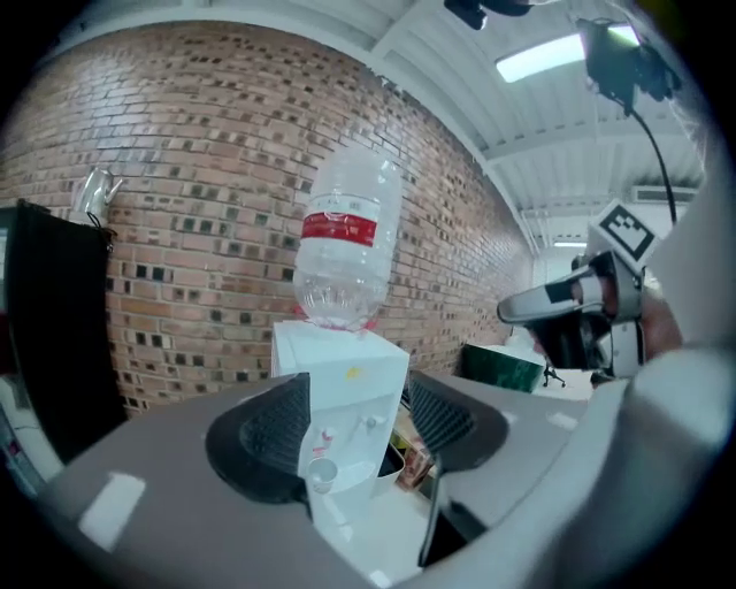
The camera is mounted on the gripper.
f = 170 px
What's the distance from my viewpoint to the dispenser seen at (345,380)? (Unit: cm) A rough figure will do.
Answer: 32 cm
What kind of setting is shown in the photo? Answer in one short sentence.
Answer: It is an indoor room with a brick wall and a white ceiling.
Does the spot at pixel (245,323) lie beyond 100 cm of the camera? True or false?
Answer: false
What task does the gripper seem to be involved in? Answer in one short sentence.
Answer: It seems to be getting a drink of water with a small clear cup.
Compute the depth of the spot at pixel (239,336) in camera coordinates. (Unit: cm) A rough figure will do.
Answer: 54 cm
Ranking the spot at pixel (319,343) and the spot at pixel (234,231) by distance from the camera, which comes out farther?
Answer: the spot at pixel (234,231)
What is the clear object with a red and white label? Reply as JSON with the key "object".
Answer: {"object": "large plastic water bottle"}
